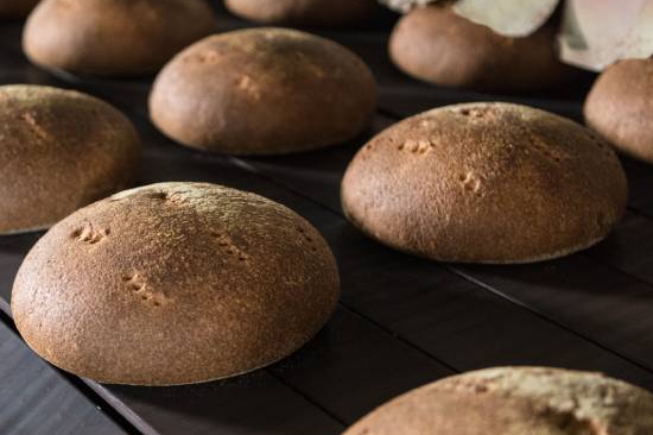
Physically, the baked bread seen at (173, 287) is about 8 inches in length.
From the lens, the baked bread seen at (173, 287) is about 39 inches away.
